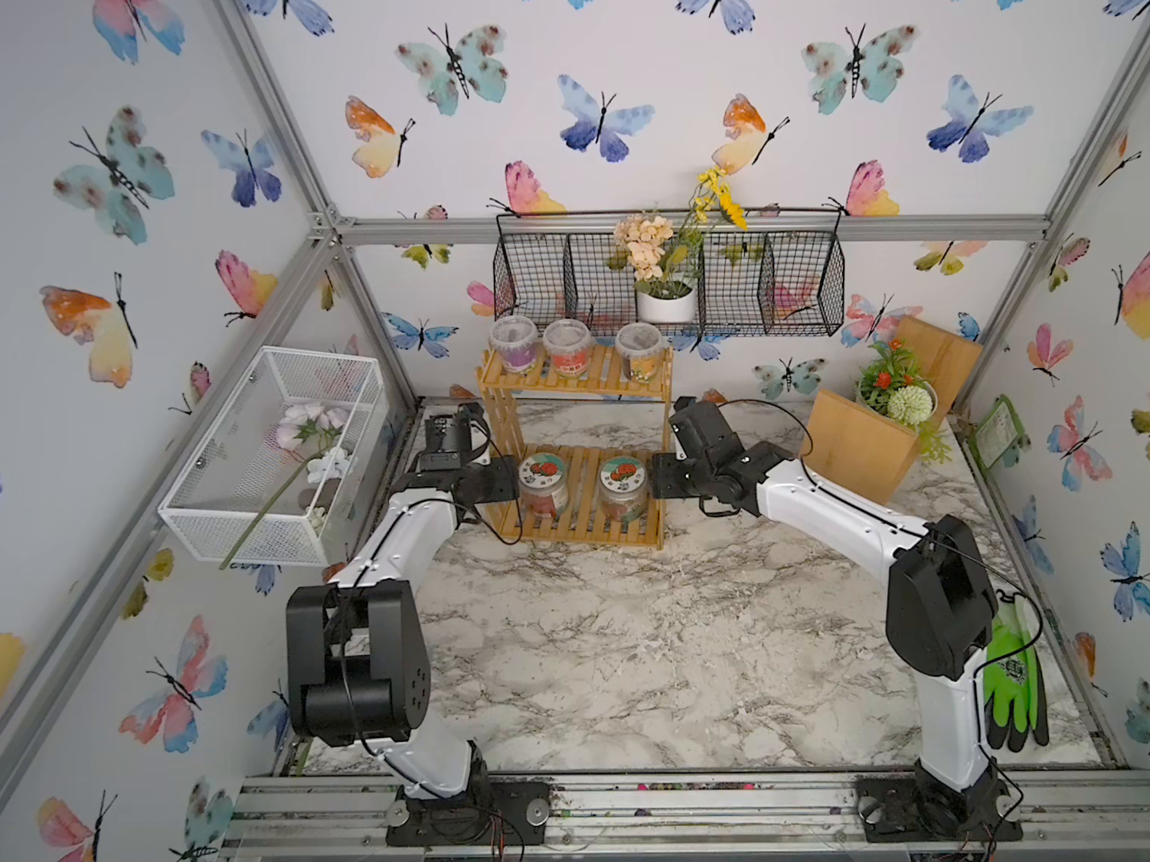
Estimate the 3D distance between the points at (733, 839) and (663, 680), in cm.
21.8
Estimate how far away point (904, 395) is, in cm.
92.0
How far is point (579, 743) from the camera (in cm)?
81.2
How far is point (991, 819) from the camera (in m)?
0.74
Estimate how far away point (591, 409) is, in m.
1.23
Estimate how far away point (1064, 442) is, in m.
0.95
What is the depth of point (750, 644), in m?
0.90
